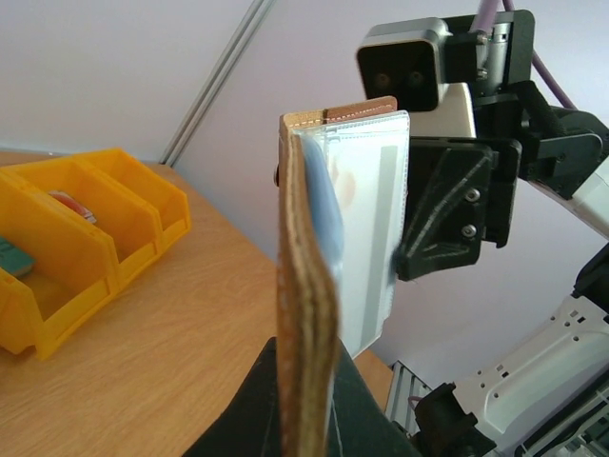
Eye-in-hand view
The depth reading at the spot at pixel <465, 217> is 19 cm.
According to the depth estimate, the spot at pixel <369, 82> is 21 cm from the camera.
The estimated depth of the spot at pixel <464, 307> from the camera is 74 cm.
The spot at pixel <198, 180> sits 92 cm from the camera.
